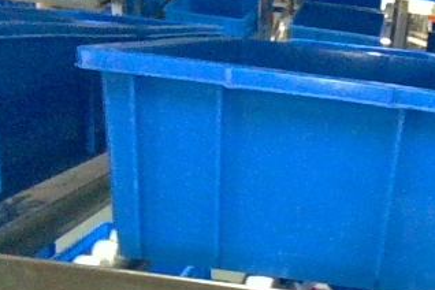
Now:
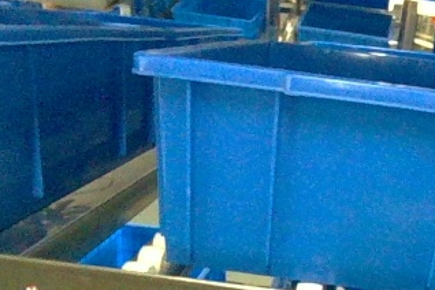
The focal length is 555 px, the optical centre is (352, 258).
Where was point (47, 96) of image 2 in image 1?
[3, 92]
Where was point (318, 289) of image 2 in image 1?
[270, 282]
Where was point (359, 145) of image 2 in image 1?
[302, 138]
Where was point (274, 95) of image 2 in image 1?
[215, 88]
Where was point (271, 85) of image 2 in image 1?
[212, 78]
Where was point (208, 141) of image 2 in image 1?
[154, 135]
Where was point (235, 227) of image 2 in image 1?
[185, 221]
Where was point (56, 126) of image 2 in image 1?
[15, 122]
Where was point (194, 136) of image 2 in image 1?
[140, 130]
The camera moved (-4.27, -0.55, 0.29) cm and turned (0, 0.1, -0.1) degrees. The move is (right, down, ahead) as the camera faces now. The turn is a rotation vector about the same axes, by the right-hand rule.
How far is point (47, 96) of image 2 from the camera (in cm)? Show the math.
Match in image 1: (3, 92)
Lens distortion: small
Corrected for the turn = (3, 92) rotated by (0, -0.1, 0.1) degrees = (2, 91)
Parallax in x = 2 - 47 = -45 px
Pixels from centre = 2 - 352 = -350 px
Depth = (focal length × move right - pixels from centre × move ahead) / parallax = (555 × (-4.27) - (-350) × 0.29) / (-45) = (-2369.85 - (-101.5)) / (-45) = -2268.35 / (-45) = 50.4 cm
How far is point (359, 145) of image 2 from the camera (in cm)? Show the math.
Match in image 1: (302, 138)
Lens distortion: small
Corrected for the turn = (302, 138) rotated by (0, -0.1, 0.1) degrees = (301, 138)
Parallax in x = 301 - 359 = -58 px
Pixels from centre = 301 - 352 = -51 px
Depth = (focal length × move right - pixels from centre × move ahead) / parallax = (555 × (-4.27) - (-51) × 0.29) / (-58) = (-2369.85 - (-14.79)) / (-58) = -2355.06 / (-58) = 40.6 cm
